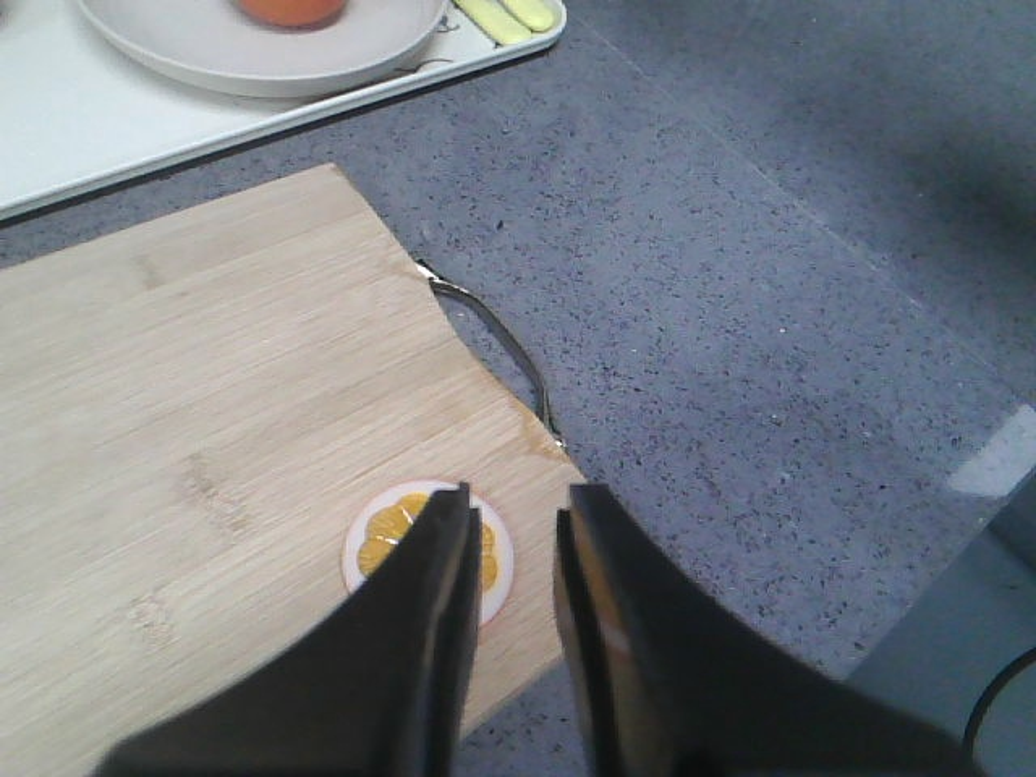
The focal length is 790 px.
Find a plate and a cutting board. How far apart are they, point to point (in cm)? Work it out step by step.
Plate: pixel (206, 44), depth ~ 42.8 cm
Cutting board: pixel (232, 368), depth ~ 30.6 cm
Offset across the image ~ 18.0 cm
Depth offset = 42.8 - 30.6 = 12.2 cm
Straight-line distance = sqrt(offset across the image**2 + depth offset**2) = sqrt(18.0**2 + 12.2**2) = 21.7 cm
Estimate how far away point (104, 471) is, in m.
0.275
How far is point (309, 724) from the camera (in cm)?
6.2
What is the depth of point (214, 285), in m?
0.326
